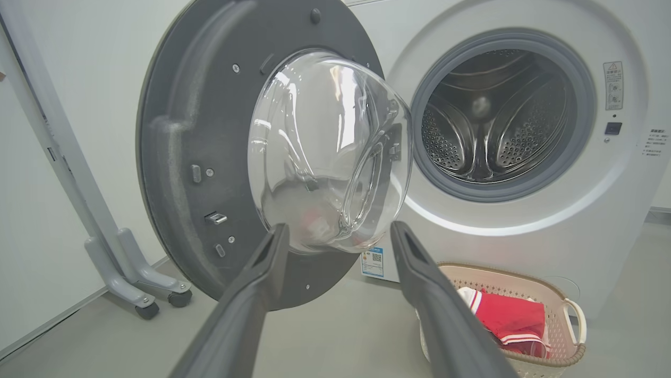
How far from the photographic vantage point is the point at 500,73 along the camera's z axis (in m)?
0.495

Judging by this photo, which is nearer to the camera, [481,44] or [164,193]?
[164,193]

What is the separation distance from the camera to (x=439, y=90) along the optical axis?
1.788 feet

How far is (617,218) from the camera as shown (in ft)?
1.526

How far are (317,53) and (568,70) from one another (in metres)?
0.472

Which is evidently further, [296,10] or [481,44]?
[481,44]

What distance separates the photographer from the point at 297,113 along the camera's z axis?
0.242 m

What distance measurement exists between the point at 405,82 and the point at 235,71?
1.414 feet

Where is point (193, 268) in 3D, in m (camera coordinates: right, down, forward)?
(-0.117, 0.065, 0.207)

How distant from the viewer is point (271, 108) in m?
0.234

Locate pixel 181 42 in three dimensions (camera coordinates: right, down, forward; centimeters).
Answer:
(-10.7, -10.2, 18.0)

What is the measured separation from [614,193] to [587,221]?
6.8 cm

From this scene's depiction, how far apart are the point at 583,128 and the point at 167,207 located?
2.161 feet

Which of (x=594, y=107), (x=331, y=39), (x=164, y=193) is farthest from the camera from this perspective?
(x=594, y=107)

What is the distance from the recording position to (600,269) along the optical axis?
49.8cm

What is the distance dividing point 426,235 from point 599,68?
44.3cm

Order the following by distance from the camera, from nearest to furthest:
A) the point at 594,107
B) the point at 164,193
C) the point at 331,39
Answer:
the point at 164,193
the point at 331,39
the point at 594,107

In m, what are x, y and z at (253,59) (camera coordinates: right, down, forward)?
(-0.069, -0.109, 0.221)

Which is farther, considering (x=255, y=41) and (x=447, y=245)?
(x=447, y=245)

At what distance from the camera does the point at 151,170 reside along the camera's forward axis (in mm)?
179

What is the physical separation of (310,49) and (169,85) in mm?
140

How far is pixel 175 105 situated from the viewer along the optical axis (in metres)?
0.181

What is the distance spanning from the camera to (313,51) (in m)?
0.263
